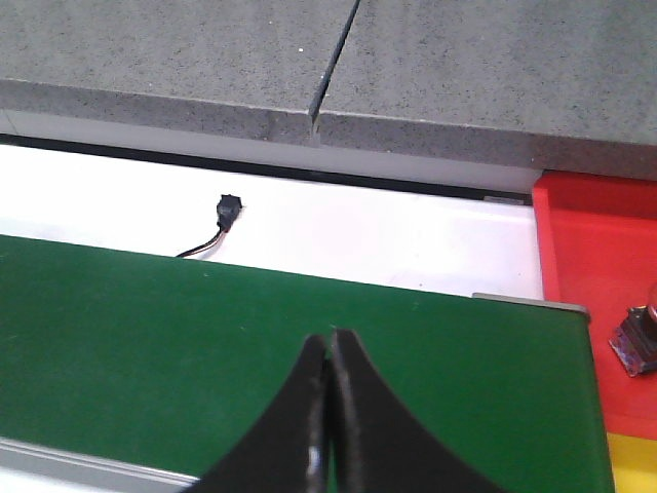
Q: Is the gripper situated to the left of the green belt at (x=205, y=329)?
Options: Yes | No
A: No
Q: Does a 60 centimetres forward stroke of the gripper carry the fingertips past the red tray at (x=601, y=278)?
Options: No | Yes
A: Yes
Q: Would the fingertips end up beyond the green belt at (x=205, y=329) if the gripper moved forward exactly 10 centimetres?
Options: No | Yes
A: No
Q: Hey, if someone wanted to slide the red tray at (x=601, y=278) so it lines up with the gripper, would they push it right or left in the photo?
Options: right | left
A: left
